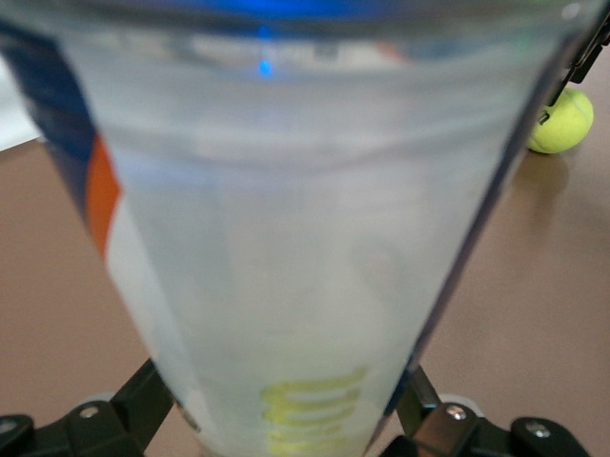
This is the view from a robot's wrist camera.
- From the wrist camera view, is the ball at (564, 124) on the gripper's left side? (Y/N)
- N
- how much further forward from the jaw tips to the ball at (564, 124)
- 0.220m forward.
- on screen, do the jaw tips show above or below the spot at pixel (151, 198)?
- Below.
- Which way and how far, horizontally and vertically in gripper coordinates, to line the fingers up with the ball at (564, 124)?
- 0.269m right, 0.153m up.
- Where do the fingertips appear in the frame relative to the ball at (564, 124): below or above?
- Below.
